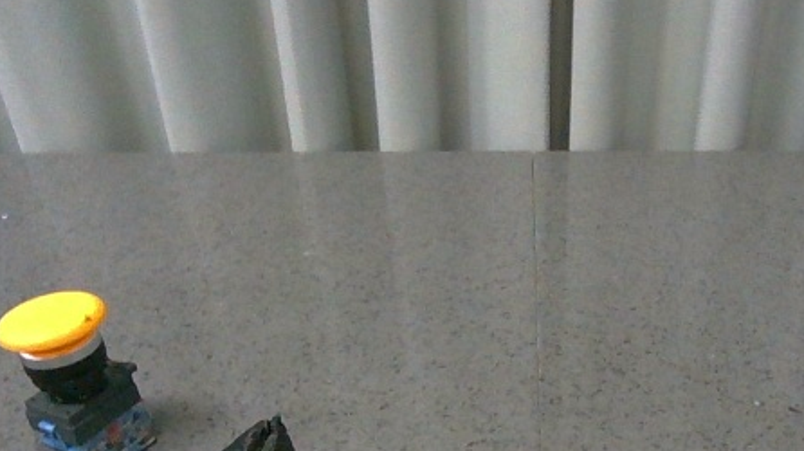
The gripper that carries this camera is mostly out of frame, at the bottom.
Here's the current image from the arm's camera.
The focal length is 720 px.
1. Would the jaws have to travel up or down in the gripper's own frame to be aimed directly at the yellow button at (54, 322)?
down
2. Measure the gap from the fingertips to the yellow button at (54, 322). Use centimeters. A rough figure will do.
25
